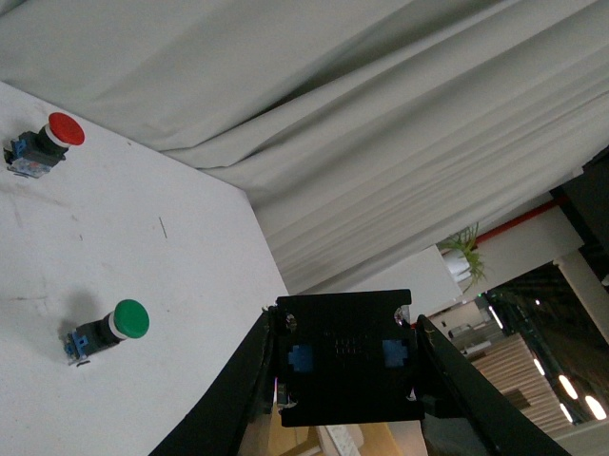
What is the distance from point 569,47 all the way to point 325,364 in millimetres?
952

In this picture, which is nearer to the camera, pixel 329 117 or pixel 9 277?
pixel 9 277

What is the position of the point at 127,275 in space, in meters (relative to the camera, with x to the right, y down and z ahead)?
(-0.221, 0.052, 0.470)

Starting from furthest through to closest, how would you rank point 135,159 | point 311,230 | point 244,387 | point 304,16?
point 311,230 → point 135,159 → point 304,16 → point 244,387

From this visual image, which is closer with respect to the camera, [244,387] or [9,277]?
[244,387]

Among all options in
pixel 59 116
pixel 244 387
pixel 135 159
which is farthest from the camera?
pixel 135 159

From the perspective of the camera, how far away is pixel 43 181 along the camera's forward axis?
0.424 m

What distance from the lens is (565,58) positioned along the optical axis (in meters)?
0.767

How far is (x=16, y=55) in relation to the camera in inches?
16.02

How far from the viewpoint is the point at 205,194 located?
0.790 meters

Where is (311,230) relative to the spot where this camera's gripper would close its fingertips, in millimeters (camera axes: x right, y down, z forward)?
(10, -30, 999)

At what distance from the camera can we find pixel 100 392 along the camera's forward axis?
1.186ft

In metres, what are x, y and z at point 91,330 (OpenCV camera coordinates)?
(-0.193, 0.088, 0.340)

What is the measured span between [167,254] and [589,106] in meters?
1.198

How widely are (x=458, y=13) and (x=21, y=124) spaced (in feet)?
2.121

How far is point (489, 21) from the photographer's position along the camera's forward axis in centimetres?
65.0

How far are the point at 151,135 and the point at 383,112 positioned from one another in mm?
431

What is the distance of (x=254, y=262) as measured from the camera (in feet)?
2.799

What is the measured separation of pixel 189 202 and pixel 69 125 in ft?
1.054

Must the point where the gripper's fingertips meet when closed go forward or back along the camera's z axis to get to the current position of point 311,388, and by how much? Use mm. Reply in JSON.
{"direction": "back", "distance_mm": 18}

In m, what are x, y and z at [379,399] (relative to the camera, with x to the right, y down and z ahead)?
(0.016, 0.037, 0.083)

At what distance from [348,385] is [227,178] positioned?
0.801 metres

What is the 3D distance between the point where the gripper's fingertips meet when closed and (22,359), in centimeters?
33.5

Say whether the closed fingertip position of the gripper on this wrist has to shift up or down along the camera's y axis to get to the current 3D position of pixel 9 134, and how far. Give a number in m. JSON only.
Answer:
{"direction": "up", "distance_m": 0.130}

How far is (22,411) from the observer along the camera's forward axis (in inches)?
11.67

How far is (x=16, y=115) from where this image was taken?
433mm

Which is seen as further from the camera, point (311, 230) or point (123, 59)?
point (311, 230)
